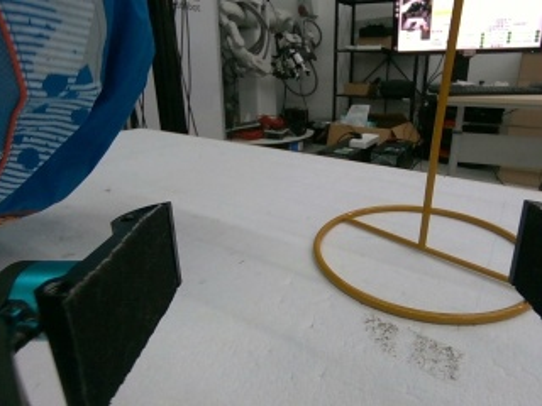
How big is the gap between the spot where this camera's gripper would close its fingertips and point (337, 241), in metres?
0.178

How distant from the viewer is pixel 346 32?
3.191 metres

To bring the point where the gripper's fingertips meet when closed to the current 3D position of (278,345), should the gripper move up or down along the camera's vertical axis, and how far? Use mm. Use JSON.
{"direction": "down", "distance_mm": 66}

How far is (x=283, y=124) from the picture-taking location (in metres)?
3.068

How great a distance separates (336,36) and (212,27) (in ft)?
3.542

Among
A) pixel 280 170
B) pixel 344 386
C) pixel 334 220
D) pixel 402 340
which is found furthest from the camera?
pixel 280 170

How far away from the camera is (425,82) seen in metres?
2.970

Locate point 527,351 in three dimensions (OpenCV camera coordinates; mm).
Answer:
(127, 73, 170)

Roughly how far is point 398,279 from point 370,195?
155mm

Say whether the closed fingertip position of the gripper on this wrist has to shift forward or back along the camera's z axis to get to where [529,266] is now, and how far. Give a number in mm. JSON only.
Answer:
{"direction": "back", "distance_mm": 29}

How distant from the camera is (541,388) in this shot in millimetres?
150

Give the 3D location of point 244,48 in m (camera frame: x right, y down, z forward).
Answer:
(-0.191, -1.160, 2.775)

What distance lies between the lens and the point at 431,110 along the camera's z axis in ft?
8.633

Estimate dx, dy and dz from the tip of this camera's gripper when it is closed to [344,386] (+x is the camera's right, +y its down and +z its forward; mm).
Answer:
(13, 75, 49)

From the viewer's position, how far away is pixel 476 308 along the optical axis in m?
0.201

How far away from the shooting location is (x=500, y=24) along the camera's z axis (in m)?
1.418

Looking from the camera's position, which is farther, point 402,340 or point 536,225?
point 402,340

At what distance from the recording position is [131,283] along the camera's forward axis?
0.077m

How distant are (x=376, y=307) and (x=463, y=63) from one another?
1773mm

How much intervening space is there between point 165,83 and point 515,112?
201.5 centimetres

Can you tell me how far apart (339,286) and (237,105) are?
3102 millimetres

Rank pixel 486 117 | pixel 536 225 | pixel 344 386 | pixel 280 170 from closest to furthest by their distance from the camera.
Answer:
pixel 536 225 < pixel 344 386 < pixel 280 170 < pixel 486 117

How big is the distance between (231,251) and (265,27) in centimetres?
306.6

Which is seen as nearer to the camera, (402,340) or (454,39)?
(402,340)

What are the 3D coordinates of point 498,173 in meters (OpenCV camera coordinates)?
(1.538, -0.200, 2.345)

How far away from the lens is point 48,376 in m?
0.178

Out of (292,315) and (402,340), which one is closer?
(402,340)
